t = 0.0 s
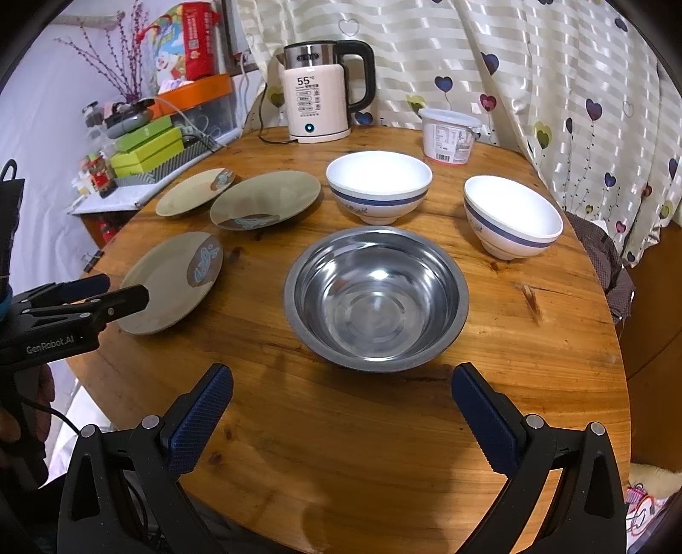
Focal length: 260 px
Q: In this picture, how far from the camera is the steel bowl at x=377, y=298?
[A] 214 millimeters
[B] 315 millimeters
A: A
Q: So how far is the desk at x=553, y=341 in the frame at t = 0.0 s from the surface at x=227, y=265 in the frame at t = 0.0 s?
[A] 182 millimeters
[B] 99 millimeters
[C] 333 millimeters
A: C
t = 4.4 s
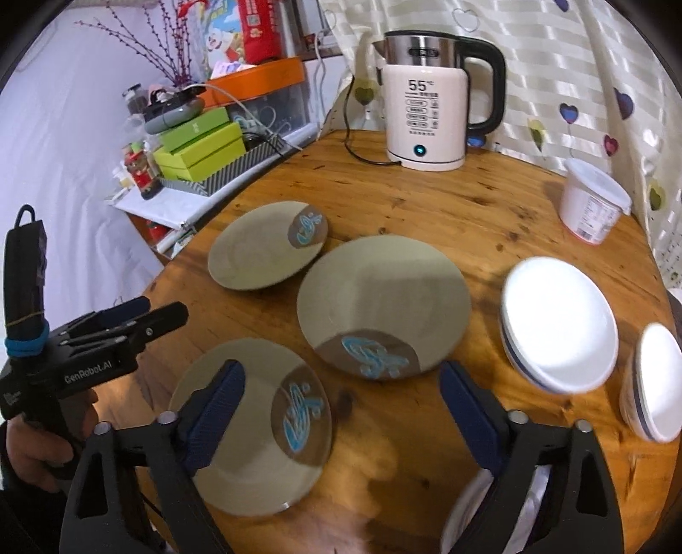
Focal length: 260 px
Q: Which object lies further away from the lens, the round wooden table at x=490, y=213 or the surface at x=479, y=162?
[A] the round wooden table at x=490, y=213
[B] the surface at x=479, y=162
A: B
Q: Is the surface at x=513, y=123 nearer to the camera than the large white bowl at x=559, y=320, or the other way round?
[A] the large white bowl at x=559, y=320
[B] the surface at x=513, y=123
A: A
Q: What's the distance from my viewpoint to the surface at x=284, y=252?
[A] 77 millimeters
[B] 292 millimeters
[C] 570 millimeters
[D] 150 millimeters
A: B
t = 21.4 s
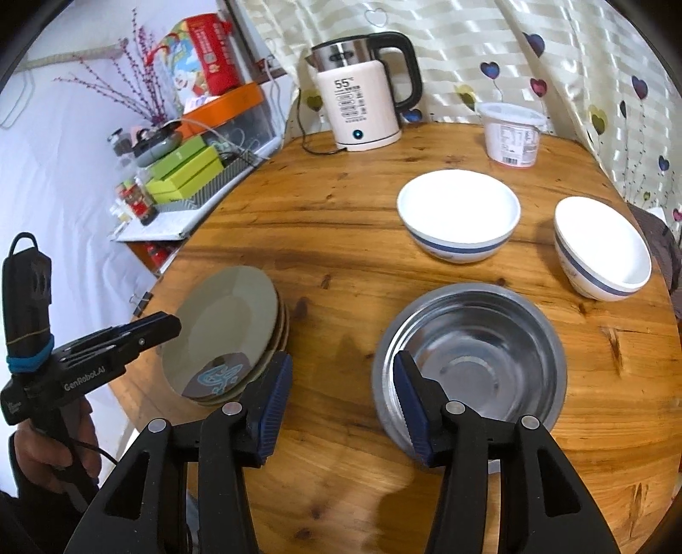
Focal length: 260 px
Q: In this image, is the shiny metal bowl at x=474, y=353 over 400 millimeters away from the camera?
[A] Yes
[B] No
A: B
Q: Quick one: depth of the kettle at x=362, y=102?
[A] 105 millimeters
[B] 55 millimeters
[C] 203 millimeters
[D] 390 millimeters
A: D
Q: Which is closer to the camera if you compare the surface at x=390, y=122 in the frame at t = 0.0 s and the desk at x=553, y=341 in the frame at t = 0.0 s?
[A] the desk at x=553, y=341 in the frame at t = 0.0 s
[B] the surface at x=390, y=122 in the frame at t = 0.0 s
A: A
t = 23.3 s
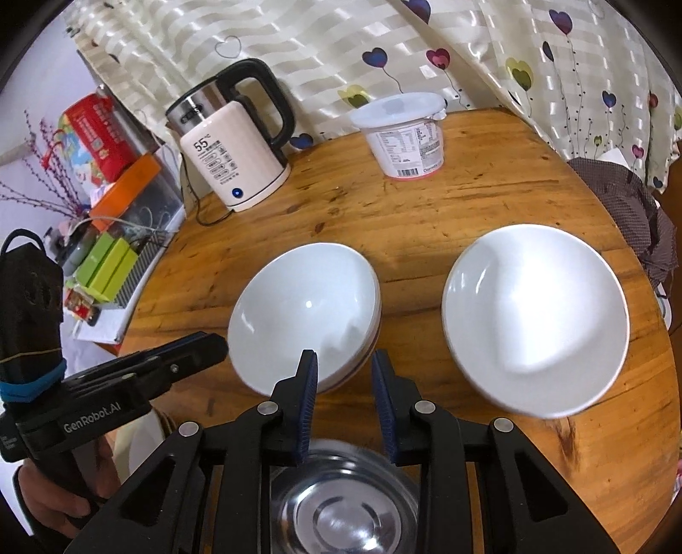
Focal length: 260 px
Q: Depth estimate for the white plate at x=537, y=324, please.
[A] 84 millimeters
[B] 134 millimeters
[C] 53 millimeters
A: B
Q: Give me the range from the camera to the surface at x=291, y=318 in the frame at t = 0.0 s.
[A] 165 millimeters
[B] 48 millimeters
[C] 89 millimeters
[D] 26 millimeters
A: A
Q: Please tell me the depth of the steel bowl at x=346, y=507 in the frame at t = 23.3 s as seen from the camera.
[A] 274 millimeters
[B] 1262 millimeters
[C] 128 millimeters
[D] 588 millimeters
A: C
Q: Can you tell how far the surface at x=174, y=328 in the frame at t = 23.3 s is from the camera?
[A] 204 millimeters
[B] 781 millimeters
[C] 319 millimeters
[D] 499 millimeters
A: C
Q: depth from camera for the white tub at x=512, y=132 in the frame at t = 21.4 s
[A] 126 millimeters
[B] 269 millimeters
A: B
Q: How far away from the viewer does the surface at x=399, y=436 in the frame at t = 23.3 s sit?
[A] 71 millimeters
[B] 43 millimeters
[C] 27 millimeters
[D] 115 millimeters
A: A
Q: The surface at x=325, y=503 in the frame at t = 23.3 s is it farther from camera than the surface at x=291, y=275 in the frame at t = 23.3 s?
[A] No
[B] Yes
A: A
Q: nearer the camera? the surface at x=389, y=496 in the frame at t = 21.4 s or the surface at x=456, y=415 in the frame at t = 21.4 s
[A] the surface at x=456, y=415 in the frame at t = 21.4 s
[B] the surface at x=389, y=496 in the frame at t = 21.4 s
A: A
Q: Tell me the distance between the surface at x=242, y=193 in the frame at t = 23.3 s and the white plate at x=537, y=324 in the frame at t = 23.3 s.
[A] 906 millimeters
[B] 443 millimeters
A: B
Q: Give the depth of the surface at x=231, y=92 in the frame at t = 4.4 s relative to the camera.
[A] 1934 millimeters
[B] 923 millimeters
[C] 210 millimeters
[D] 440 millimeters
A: D
